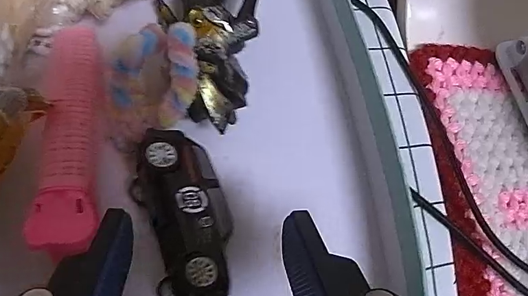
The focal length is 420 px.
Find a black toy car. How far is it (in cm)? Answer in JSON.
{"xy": [189, 216], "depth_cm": 13.8}
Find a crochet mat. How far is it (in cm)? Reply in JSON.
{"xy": [526, 202], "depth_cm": 17.3}
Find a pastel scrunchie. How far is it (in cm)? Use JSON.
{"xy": [155, 65], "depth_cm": 16.6}
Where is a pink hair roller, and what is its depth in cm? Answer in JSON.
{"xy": [69, 133], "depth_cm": 16.1}
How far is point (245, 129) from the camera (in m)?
0.19
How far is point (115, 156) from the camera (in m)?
0.18
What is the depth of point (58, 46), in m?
0.19
